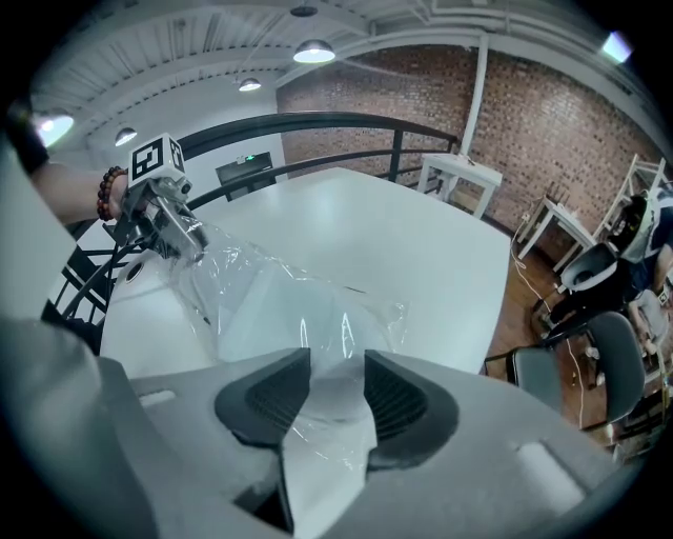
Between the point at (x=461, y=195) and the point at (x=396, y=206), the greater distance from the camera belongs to the point at (x=461, y=195).
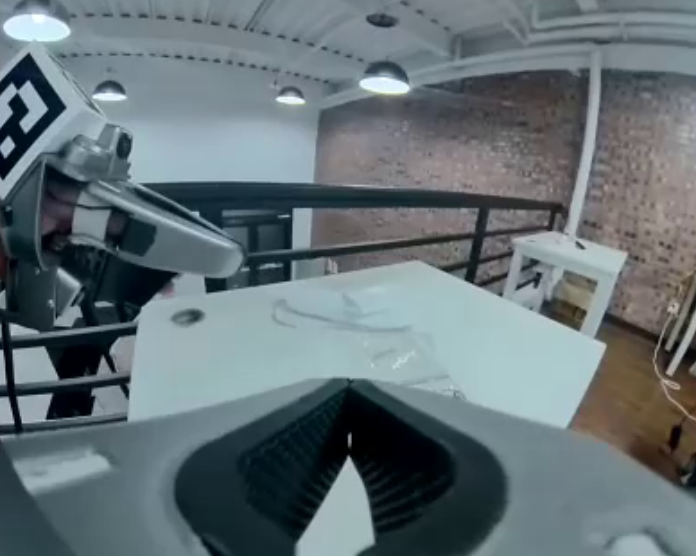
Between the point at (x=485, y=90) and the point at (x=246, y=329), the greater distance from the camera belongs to the point at (x=485, y=90).
